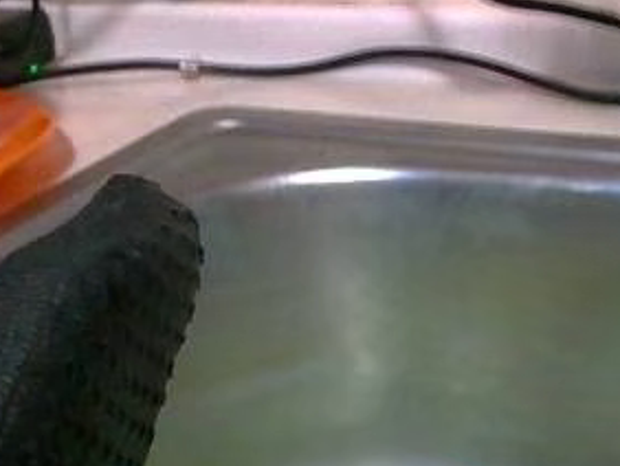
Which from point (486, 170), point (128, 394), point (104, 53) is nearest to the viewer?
point (128, 394)

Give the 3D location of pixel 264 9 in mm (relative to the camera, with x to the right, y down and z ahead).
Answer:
(-23, -115, 449)

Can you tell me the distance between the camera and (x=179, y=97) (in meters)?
0.43

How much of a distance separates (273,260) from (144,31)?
0.655 feet

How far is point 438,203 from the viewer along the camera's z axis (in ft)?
1.05

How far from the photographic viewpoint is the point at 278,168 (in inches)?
13.29

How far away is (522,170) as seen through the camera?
1.018 ft

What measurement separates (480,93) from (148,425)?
32.5 cm

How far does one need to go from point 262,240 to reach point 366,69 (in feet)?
0.42

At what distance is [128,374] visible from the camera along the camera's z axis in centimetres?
8.0

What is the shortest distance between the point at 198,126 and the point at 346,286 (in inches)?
3.99

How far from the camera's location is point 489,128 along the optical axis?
0.34 meters

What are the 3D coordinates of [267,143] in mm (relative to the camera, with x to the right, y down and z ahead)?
(-17, -37, 357)

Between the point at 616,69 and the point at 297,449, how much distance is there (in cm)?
20.7

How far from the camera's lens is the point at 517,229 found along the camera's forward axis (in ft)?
1.02

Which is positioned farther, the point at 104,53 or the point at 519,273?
the point at 104,53

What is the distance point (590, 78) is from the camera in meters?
0.37

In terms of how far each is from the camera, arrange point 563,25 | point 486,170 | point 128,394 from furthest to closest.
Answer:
point 563,25 > point 486,170 > point 128,394

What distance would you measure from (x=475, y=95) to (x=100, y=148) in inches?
6.47

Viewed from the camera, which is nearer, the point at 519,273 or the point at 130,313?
the point at 130,313

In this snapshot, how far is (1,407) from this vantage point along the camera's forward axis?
0.07 metres

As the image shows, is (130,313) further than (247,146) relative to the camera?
No

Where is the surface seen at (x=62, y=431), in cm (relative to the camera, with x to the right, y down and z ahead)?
(-1.8, 1.5, 7.0)
